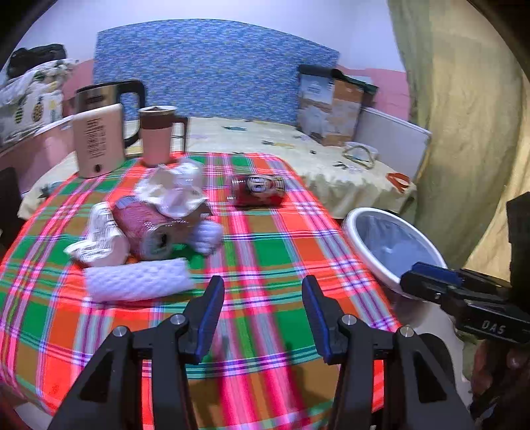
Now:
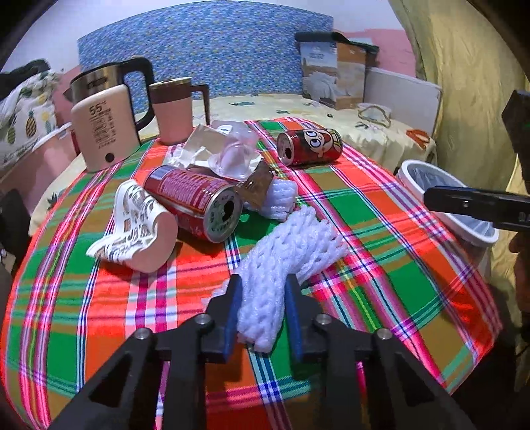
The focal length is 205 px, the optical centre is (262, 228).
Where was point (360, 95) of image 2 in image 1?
[349, 134]
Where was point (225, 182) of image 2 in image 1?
[163, 219]
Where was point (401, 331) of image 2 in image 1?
[269, 361]
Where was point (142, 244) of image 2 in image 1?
[102, 253]
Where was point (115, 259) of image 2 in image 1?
[82, 260]
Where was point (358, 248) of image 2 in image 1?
[261, 286]
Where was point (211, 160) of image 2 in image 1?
[161, 198]
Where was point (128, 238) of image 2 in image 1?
[94, 247]
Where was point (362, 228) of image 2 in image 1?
[273, 270]
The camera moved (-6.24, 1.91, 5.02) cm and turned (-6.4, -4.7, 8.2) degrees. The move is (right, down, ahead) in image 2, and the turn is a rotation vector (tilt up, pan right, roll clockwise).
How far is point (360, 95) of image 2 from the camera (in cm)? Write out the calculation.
Match in image 1: (349, 134)
Lens distortion: too large to triangulate
Depth ~ 113.2 cm
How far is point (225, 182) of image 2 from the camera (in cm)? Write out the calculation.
Match in image 1: (163, 219)
Lens distortion: too large to triangulate
Depth ~ 15.3 cm
